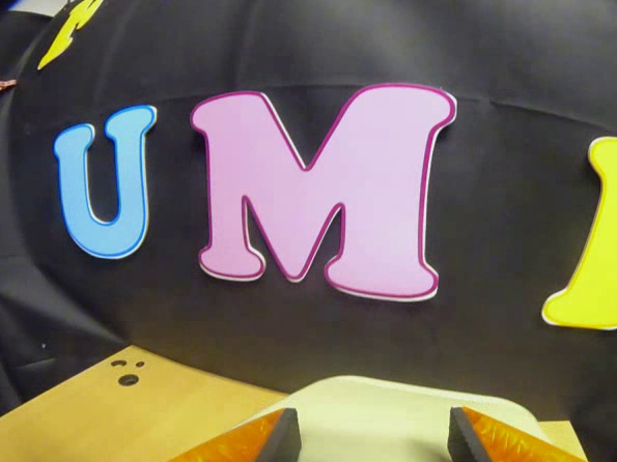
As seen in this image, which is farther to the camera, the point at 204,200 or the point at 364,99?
the point at 204,200

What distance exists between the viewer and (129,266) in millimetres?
589

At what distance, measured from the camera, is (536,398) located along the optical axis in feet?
1.230

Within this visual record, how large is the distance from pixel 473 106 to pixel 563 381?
47.3 cm

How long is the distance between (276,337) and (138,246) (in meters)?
0.310

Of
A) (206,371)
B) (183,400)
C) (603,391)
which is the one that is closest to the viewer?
(603,391)

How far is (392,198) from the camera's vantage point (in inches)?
14.54

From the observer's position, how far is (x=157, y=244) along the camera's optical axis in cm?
54.2

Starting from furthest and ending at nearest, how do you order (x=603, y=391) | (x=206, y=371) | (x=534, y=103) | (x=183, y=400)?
(x=206, y=371), (x=183, y=400), (x=603, y=391), (x=534, y=103)

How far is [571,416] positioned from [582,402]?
5.2cm

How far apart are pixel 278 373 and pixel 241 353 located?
0.268 ft

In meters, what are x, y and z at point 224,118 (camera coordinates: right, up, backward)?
(-0.120, 0.175, -0.425)

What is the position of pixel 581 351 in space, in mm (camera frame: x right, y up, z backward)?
(383, -186, -324)

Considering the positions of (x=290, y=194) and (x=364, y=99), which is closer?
(x=364, y=99)

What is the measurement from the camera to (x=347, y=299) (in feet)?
1.429

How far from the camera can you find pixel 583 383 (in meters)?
0.335

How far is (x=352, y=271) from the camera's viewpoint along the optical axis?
417mm

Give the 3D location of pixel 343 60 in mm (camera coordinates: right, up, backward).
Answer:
(30, 235, -353)

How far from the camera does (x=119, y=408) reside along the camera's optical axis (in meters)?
0.523

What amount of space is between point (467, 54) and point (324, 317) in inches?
17.14

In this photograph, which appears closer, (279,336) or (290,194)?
(290,194)

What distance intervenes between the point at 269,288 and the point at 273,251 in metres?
0.070

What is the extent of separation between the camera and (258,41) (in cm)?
38.8
